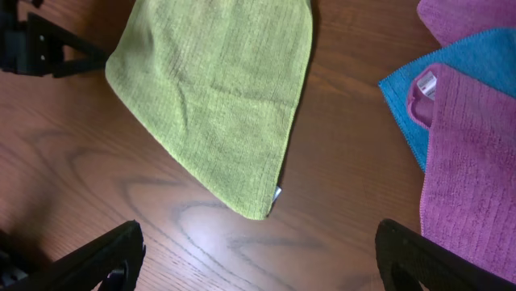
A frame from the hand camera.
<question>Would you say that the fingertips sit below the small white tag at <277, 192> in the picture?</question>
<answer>yes</answer>
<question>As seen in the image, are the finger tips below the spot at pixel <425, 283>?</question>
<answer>no</answer>
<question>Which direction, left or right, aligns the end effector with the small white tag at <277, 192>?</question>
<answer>right</answer>
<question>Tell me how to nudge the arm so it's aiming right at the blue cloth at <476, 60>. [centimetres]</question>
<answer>right: 23.0, up: 3.8</answer>
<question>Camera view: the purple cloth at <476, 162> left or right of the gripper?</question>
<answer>right</answer>
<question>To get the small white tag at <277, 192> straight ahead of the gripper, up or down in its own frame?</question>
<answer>down</answer>
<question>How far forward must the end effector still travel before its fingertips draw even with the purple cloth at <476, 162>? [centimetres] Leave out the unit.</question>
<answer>15.3</answer>
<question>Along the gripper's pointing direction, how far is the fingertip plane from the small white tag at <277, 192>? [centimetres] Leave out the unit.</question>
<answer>20.0</answer>
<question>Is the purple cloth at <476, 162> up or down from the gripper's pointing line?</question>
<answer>down</answer>
